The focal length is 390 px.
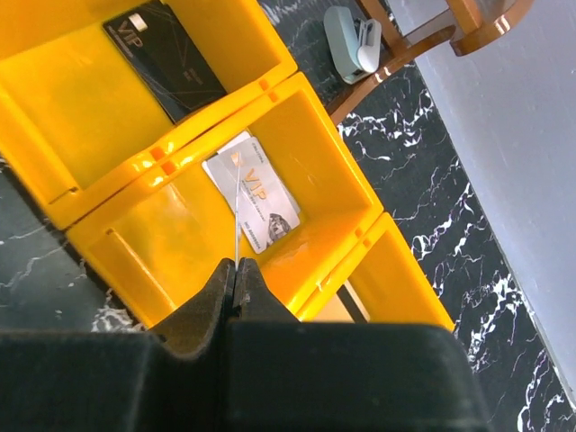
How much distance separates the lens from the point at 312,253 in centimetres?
27.9

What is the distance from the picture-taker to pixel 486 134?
50.0 centimetres

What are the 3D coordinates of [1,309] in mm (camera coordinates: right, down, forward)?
(-170, 55, 216)

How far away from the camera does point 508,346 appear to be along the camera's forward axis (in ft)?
1.686

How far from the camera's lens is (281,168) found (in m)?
0.333

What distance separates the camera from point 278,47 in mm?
264

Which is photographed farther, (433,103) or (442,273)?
(433,103)

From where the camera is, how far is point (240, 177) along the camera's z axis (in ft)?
1.039

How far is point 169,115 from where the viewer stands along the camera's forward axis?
28.7 cm

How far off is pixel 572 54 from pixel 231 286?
462 millimetres

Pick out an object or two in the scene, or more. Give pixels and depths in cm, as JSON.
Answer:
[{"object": "dark card", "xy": [165, 58], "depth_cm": 29.0}, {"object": "tan card", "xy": [336, 310], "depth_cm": 35.3}, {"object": "silver-grey card", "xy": [257, 193], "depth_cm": 32.4}, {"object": "small stapler", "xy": [352, 36], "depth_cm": 36.2}]

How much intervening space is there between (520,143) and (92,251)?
1.578 feet

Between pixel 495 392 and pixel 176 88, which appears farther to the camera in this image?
pixel 495 392

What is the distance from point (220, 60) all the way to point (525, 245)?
466 mm

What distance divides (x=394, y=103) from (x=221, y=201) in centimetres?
25.3

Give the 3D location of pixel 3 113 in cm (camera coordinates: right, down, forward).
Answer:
(-14.9, -5.4, 19.2)

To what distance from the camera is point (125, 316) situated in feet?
0.838

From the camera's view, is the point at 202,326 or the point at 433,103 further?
the point at 433,103
